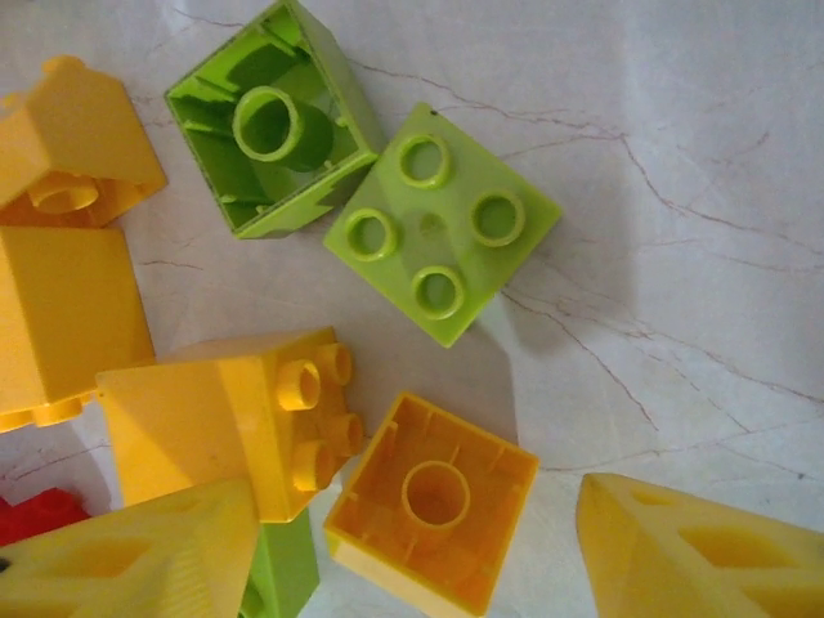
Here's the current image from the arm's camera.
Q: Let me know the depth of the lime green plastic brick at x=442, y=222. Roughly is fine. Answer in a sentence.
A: The lime green plastic brick at x=442, y=222 lies at roughly 87 mm from the camera.
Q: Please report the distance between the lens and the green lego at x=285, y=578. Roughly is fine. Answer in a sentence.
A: The distance from the camera to the green lego at x=285, y=578 is 114 mm.
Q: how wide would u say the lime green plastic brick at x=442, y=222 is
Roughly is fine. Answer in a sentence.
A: To fit around the lime green plastic brick at x=442, y=222, the fingers should spread 31 mm.
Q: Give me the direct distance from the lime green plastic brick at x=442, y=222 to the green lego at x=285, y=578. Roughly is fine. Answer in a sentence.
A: Measured in 3D, the distance from the lime green plastic brick at x=442, y=222 to the green lego at x=285, y=578 is 87 mm.
